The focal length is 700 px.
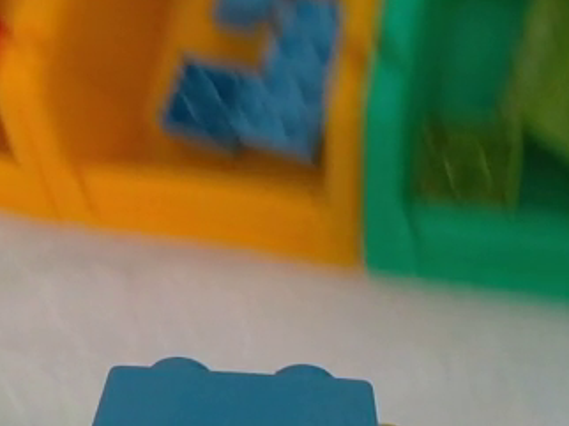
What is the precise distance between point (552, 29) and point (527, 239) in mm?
78

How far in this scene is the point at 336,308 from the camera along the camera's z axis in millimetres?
266

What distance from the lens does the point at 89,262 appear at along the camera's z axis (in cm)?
29.9

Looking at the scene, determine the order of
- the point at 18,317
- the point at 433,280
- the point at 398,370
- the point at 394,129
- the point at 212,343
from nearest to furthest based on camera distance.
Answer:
the point at 394,129 → the point at 433,280 → the point at 398,370 → the point at 212,343 → the point at 18,317

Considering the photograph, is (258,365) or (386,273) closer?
(386,273)

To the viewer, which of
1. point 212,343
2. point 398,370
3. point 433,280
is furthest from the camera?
point 212,343

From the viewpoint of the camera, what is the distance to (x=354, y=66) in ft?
0.659

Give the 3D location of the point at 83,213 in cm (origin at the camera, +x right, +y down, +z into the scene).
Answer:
(-7.7, 0.0, 26.1)

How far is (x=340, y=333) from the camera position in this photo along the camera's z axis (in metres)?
0.263

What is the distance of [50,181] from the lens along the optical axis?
0.256 m

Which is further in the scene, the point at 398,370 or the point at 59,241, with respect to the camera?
the point at 59,241

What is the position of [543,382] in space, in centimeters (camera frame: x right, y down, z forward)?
(8.6, 5.7, 24.2)

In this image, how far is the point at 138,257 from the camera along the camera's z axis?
0.293 meters

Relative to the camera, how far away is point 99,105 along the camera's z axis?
0.875ft

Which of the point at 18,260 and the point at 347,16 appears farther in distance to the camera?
the point at 18,260

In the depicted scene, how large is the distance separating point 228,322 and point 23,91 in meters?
0.117

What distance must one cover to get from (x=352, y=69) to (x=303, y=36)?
75 millimetres

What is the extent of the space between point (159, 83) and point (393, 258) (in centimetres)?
13.9

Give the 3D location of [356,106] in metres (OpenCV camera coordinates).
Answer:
(0.020, -0.030, 0.199)

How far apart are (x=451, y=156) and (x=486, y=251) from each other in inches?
1.64

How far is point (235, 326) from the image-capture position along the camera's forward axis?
0.900 ft

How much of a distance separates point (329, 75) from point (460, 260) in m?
0.087

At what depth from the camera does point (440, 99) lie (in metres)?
0.269
